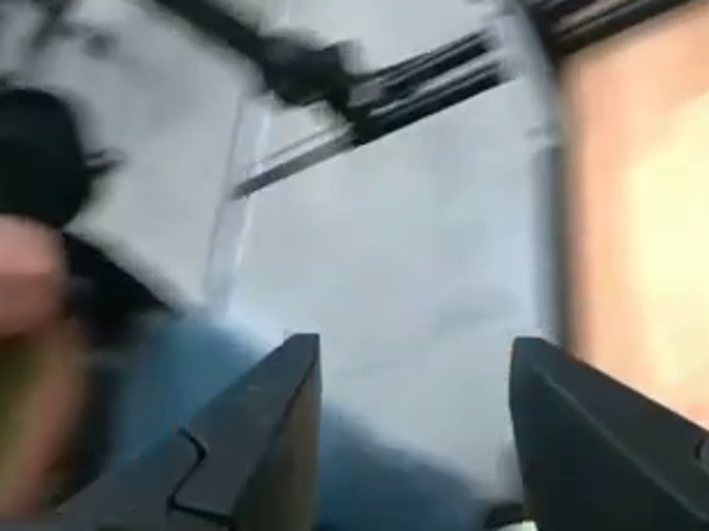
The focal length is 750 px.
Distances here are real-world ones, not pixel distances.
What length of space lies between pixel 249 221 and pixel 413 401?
1110 mm

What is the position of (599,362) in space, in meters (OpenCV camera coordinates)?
(0.191, 0.075, 0.585)

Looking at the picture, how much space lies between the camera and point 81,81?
169.55 inches

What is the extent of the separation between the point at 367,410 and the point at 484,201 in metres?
0.61

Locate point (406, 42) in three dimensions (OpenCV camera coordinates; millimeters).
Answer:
(174, -751, 2489)

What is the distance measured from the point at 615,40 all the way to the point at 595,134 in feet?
0.34

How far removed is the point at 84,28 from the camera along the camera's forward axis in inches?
168.29

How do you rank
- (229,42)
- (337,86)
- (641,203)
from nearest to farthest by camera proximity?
(641,203) < (229,42) < (337,86)

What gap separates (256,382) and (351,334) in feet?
6.45

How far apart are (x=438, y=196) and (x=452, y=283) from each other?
0.941ft

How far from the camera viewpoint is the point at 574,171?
0.68m

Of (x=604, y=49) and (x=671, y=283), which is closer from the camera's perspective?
(x=671, y=283)

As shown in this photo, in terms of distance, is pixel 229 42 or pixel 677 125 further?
pixel 229 42

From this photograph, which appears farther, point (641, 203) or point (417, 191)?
point (417, 191)

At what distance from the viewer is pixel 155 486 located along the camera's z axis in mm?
64

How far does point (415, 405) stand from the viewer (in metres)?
1.78

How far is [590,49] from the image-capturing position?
0.72 metres

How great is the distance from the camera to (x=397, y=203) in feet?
7.02

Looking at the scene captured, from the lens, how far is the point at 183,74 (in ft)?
11.83

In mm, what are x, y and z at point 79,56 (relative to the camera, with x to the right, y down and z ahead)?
(-1593, -1213, 4273)

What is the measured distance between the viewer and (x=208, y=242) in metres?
2.78

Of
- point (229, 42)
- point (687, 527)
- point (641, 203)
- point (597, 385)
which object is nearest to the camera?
point (687, 527)

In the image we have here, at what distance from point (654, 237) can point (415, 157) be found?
159.8 cm
